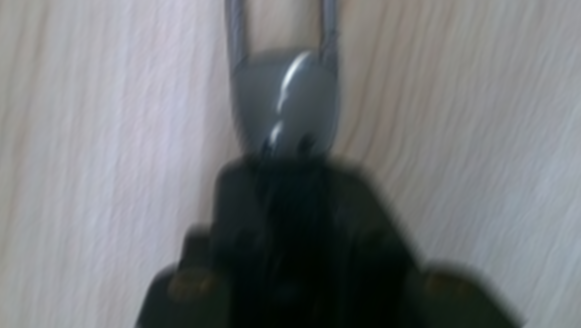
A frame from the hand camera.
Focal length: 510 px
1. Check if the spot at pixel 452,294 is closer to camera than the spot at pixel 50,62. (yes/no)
yes
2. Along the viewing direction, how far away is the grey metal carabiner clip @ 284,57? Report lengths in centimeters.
approximately 8.4 cm
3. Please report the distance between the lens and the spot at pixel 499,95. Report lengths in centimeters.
approximately 11.0 cm
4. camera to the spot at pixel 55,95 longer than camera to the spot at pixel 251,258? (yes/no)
yes
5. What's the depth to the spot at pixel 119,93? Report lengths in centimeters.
approximately 10.6 cm
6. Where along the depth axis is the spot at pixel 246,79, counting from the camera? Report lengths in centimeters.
approximately 8.4 cm
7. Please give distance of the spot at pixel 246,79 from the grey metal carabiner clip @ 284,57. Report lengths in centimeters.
approximately 0.7 cm
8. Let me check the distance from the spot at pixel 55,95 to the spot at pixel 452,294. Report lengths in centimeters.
approximately 8.5 cm
